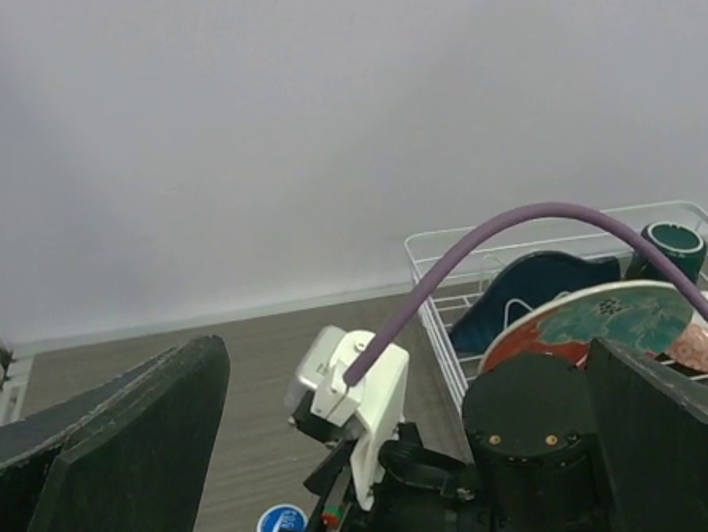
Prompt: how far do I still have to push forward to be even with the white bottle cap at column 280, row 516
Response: 40 mm

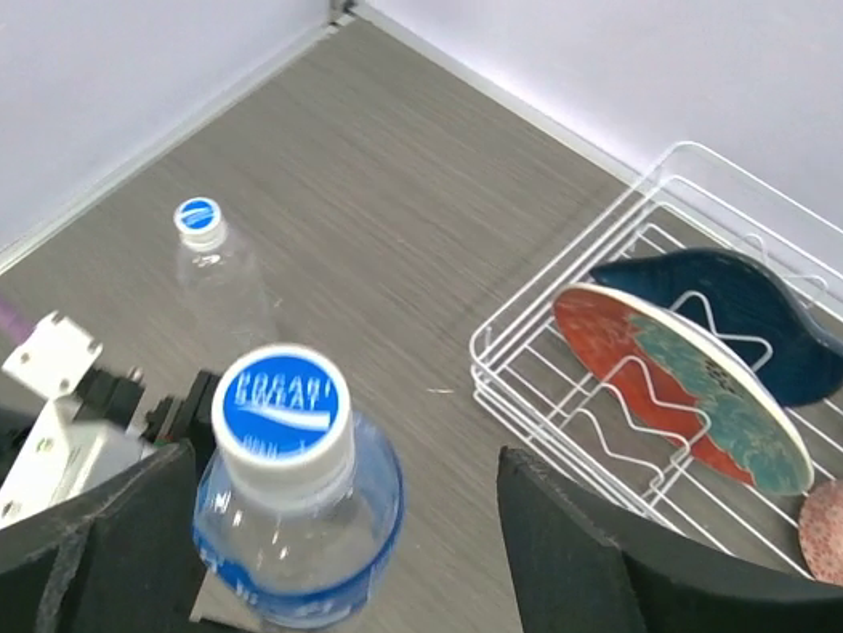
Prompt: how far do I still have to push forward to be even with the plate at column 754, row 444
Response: 175 mm

